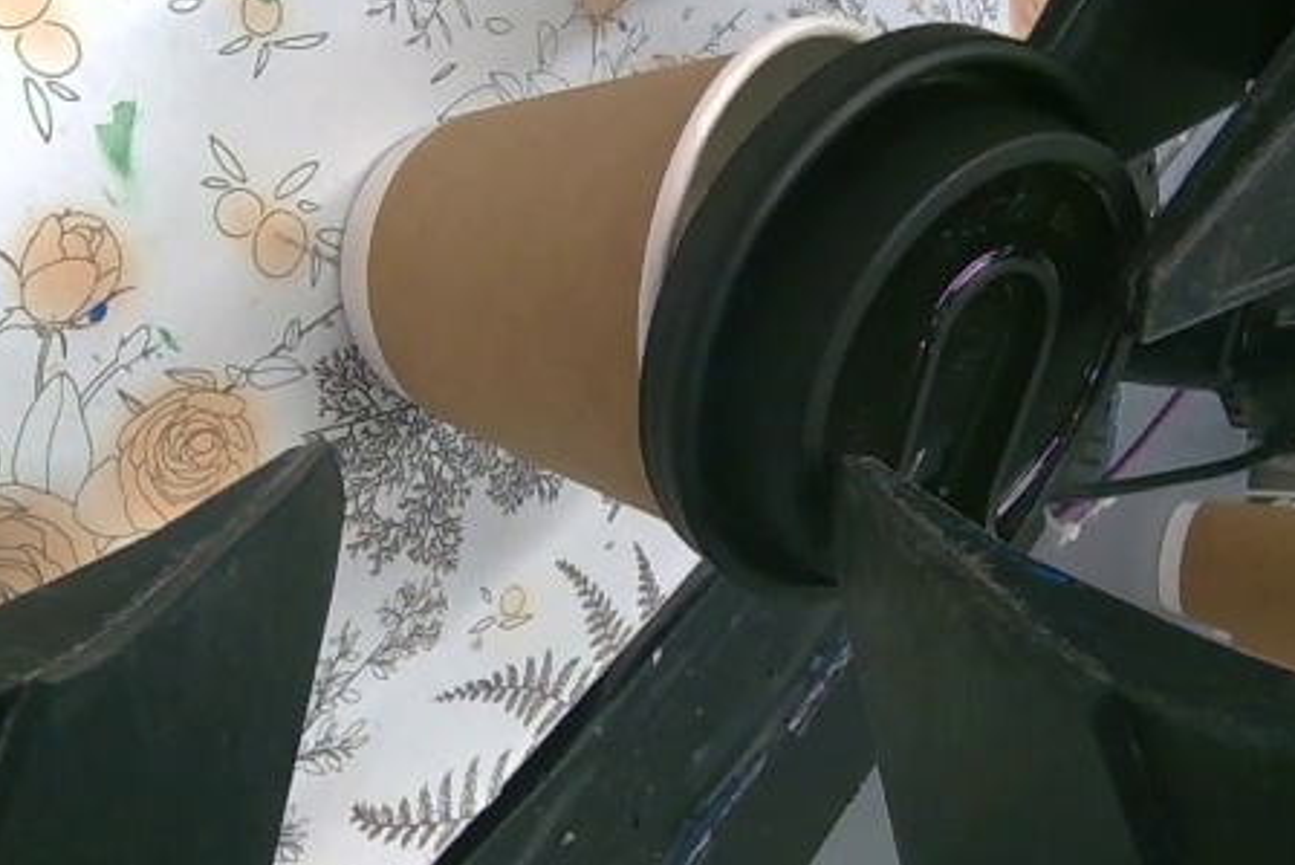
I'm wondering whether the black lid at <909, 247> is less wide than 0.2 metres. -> Yep.
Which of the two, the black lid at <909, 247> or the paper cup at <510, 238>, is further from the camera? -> The paper cup sits farther back.
